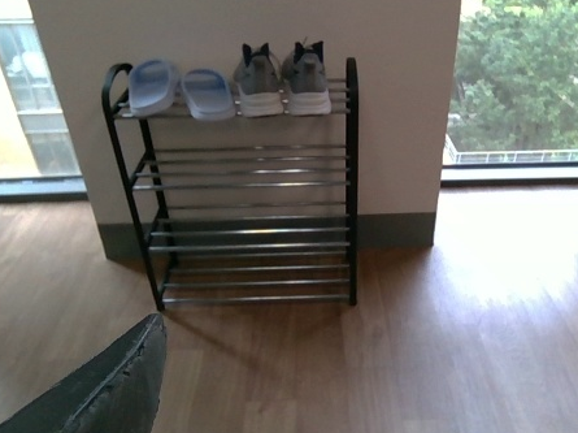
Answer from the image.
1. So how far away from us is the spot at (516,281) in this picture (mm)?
Depth: 1253mm.
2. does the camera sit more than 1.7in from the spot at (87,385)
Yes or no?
Yes.
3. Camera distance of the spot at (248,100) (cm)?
The spot at (248,100) sits about 103.0cm away.
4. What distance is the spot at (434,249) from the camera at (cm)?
138.7cm.
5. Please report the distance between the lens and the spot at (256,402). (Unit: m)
Its depth is about 1.004m.
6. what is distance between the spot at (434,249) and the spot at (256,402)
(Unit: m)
~0.656m
